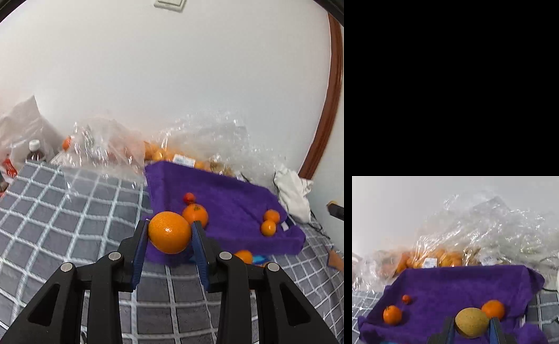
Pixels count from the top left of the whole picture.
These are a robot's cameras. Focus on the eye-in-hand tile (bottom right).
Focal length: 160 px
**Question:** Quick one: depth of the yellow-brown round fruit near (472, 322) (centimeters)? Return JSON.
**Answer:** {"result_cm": 10.1}

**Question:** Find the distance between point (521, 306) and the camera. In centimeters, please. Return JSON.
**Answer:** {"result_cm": 24.3}

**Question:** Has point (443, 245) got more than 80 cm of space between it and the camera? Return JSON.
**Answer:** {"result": false}

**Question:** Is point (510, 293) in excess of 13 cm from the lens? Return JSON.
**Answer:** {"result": true}

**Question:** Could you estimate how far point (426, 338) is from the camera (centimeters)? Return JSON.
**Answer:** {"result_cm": 22.6}

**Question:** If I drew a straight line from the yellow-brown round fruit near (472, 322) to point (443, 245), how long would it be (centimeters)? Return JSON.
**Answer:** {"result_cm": 40.0}

